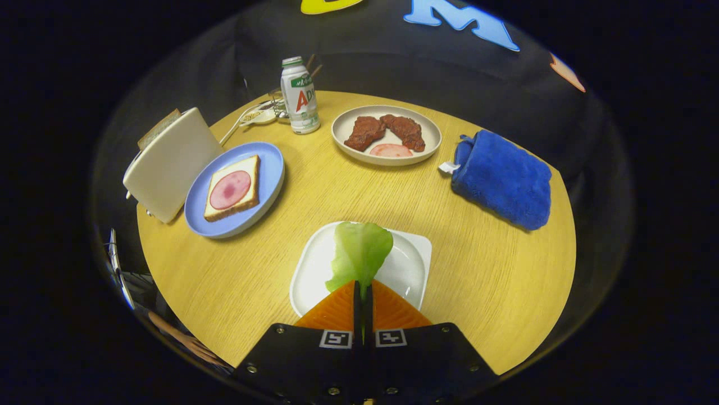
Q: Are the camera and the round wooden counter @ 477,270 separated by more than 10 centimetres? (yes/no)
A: Yes.
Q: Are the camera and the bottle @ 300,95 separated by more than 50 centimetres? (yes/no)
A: No.
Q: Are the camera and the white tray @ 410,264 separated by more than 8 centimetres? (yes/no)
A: Yes.
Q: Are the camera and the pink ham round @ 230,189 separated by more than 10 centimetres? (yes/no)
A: Yes.
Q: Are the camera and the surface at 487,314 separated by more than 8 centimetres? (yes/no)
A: Yes.
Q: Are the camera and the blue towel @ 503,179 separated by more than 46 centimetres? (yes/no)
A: No.
